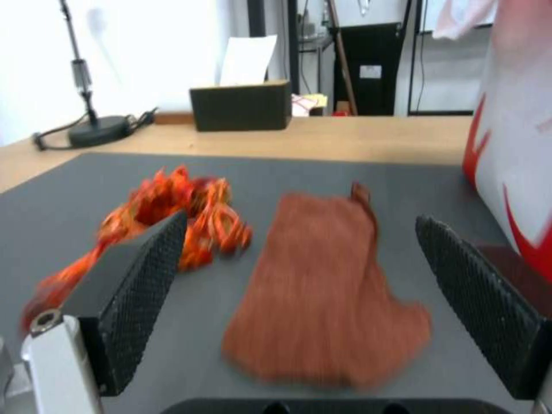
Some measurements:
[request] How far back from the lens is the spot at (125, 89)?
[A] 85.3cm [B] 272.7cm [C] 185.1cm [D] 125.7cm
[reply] A
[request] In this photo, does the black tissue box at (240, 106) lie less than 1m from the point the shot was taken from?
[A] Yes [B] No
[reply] A
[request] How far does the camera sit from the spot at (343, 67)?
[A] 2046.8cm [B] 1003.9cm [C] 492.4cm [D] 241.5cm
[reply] D
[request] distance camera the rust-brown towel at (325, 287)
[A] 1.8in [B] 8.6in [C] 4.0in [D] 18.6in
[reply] B
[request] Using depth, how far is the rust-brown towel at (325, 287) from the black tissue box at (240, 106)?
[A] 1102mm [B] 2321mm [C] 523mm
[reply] C
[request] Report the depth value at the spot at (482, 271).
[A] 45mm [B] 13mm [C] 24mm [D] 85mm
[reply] D
